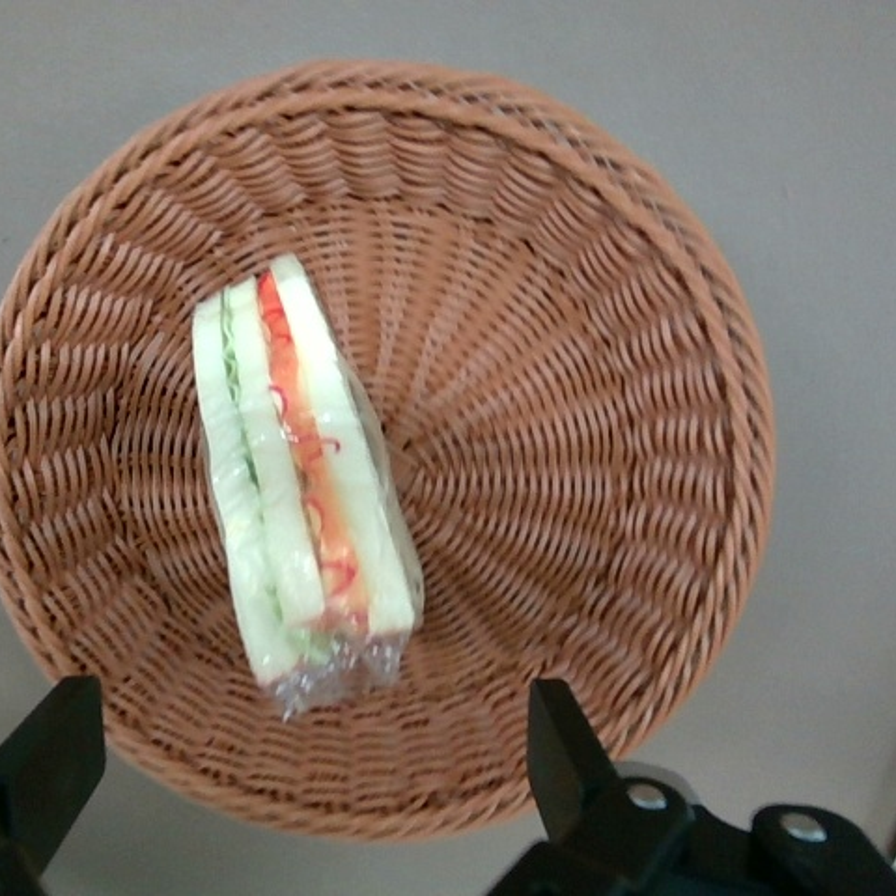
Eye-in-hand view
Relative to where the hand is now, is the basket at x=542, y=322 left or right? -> right
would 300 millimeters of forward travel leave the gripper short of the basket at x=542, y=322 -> nope
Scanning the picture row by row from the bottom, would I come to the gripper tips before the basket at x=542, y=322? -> yep
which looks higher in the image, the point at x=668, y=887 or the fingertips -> the fingertips
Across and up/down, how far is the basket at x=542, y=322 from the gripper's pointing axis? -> 80 millimeters right, 84 millimeters up
